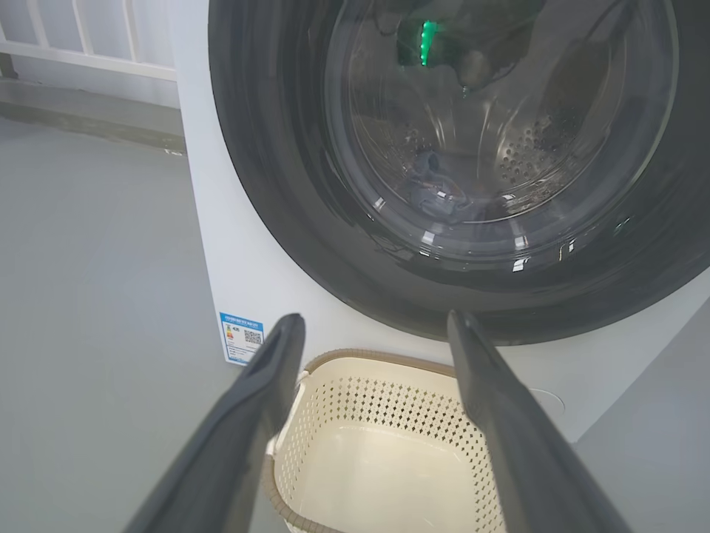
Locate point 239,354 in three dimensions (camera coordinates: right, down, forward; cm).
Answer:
(-15.9, 12.1, 51.9)

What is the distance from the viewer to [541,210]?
0.325m

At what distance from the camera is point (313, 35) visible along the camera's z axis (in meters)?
0.264

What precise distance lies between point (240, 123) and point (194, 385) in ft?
1.260

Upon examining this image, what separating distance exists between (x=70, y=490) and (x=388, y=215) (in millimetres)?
451

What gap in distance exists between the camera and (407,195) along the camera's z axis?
350 millimetres

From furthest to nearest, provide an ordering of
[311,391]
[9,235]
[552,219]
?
[9,235], [311,391], [552,219]

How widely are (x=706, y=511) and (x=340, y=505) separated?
53.3 cm

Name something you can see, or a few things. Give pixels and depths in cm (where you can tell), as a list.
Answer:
- basket [387,414]: 48.5 cm
- door glass [497,134]
- white railing [61,51]

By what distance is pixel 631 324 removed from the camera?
354 mm

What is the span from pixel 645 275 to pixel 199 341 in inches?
22.48

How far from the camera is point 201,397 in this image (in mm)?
507

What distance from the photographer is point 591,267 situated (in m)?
0.306

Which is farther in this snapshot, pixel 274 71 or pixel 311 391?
pixel 311 391

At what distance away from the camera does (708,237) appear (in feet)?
0.818

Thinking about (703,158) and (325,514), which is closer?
(703,158)

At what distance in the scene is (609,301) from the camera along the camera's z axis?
304 mm

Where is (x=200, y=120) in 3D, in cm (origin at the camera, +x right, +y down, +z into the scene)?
(-13.2, -12.6, 31.7)
